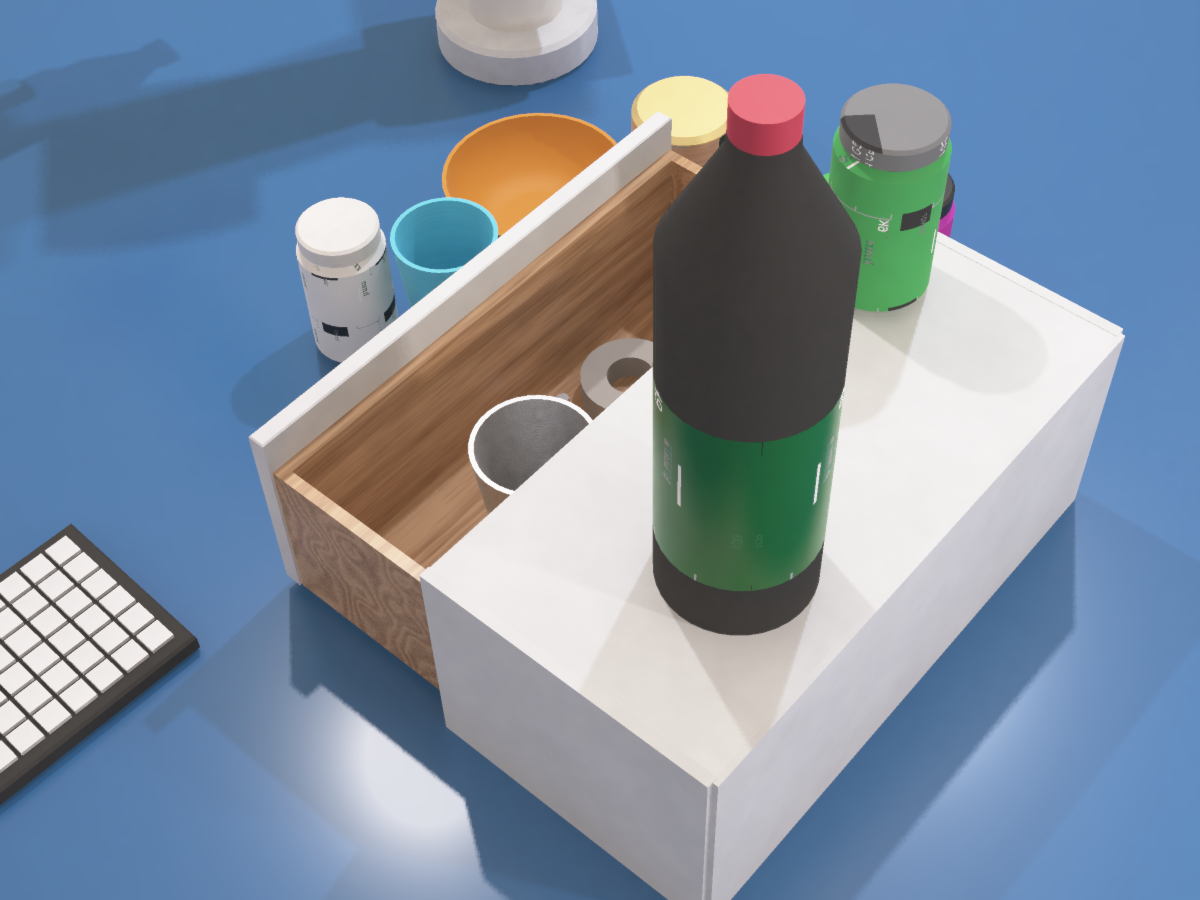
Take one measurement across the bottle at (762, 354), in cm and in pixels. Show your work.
Actual size ≈ 8.4 cm
Endpoints: (653, 354), (847, 355)
Apparent size = √((847 − 653)² + (355 − 354)²) = 194 px
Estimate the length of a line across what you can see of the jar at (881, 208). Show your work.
Actual size ≈ 13.3 cm
Endpoints: (865, 310), (902, 84)
Apparent size = √((902 − 865)² + (310 − 84)²) = 229 px
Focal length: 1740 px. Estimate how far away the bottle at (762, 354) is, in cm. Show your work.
Distance from the camera = focal length × actual size ÷ apparent size = 1740 × 8.4 ÷ 194 = 75.3 cm
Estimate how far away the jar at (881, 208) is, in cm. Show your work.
Distance from the camera = focal length × actual size ÷ apparent size = 1740 × 13.3 ÷ 229 = 101.1 cm
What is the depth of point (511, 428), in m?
1.07
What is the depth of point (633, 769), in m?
0.88
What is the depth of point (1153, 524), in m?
1.12
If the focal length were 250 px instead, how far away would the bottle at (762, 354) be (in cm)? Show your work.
Distance from the camera = focal length × actual size ÷ apparent size = 250 × 8.4 ÷ 194 = 10.8 cm
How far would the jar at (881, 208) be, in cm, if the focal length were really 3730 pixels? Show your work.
Distance from the camera = focal length × actual size ÷ apparent size = 3730 × 13.3 ÷ 229 = 216.6 cm
